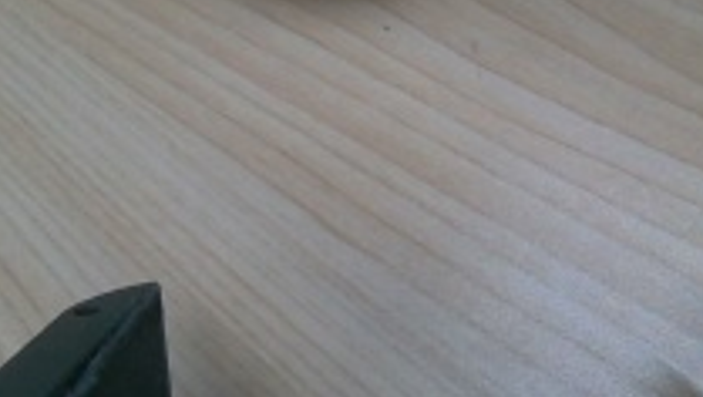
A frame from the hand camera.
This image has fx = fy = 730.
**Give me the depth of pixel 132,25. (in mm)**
151 mm

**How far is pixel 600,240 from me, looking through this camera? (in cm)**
12.0 cm

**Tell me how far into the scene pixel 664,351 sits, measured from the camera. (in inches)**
4.3 in

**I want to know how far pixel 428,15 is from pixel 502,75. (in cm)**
2.1 cm

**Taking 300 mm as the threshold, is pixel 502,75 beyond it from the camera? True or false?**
false

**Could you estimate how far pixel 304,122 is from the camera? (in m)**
0.136 m

